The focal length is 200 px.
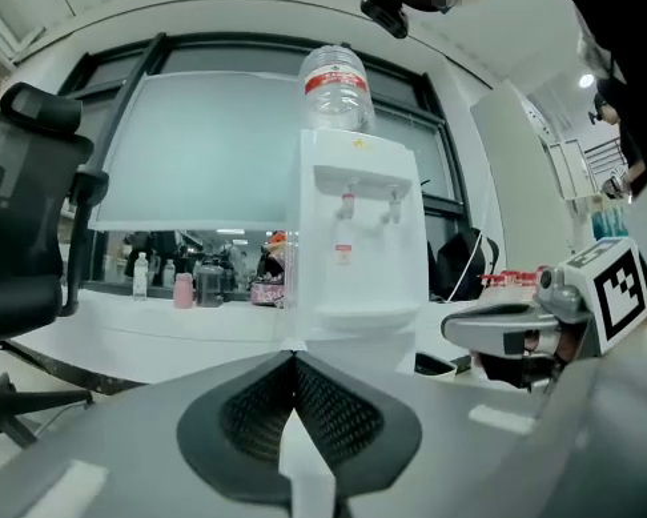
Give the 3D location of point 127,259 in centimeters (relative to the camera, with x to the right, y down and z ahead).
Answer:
(-109.6, 0.3, 81.6)

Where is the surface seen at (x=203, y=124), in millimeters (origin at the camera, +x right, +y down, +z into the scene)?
(-713, -840, 956)

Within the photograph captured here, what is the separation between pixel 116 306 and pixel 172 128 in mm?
1094

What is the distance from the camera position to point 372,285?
0.426 m

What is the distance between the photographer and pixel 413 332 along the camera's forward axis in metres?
0.452

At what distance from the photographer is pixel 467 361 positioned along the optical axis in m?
0.920

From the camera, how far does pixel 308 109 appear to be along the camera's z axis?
0.507m

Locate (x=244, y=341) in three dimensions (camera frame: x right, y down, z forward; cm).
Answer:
(-26.2, 28.4, 61.8)

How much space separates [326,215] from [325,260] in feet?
0.310

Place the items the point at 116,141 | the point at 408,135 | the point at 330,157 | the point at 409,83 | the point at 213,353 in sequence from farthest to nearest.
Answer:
1. the point at 409,83
2. the point at 408,135
3. the point at 116,141
4. the point at 213,353
5. the point at 330,157

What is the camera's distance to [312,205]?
37.8 cm

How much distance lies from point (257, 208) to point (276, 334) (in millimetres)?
686

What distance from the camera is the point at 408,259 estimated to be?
45.4cm

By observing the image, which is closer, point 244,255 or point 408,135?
point 244,255

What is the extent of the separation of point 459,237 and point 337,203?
984 mm

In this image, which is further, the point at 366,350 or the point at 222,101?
the point at 222,101

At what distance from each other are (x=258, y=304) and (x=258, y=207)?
54.4 cm

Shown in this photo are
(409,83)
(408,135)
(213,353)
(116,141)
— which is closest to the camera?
(213,353)

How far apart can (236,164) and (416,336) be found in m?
1.154

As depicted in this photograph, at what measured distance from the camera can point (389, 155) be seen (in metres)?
0.440

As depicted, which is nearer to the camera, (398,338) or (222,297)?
(398,338)

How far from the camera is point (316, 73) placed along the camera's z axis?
1.605ft

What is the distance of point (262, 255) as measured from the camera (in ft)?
3.288
